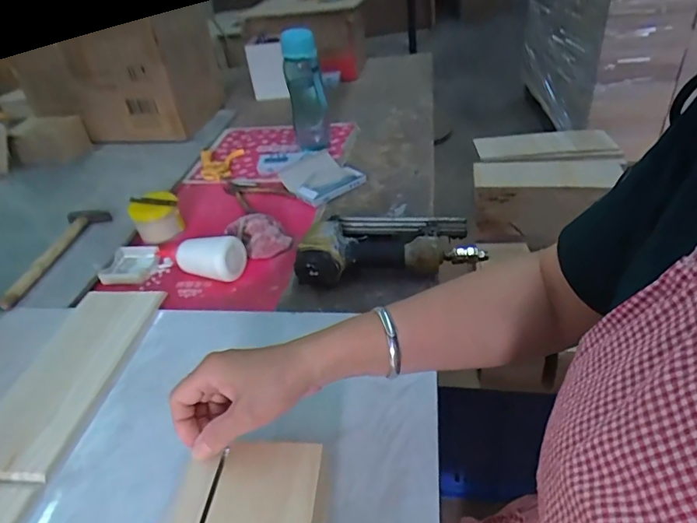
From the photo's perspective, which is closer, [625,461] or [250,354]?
[625,461]

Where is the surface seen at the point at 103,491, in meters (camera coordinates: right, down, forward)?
(-0.227, 0.213, 0.440)

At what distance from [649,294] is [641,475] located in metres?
0.089

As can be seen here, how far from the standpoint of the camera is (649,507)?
179 mm

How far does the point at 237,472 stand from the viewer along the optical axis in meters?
0.379

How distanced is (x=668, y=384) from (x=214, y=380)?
306 millimetres

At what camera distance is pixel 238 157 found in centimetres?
106.8

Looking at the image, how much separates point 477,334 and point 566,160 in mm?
720

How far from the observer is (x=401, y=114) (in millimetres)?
1158

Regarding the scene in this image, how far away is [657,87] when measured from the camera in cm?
174.2

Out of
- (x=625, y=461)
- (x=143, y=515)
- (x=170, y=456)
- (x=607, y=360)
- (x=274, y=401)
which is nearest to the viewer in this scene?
(x=625, y=461)

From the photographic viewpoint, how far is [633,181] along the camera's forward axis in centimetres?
28.9

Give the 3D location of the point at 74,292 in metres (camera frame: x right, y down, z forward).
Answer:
(-0.411, 0.046, 0.713)

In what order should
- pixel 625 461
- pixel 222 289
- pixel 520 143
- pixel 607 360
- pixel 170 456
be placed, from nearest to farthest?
pixel 625 461 < pixel 607 360 < pixel 170 456 < pixel 222 289 < pixel 520 143

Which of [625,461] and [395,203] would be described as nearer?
[625,461]

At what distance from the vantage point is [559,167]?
0.958 m

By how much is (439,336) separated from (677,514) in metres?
0.221

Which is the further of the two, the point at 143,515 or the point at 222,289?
the point at 222,289

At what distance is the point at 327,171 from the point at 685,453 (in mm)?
818

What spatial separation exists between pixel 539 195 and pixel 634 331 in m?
0.772

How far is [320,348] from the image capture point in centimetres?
38.3

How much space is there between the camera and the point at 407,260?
64.3 cm

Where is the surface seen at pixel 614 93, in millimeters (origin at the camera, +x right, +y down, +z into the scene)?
(1006, -633, 1796)
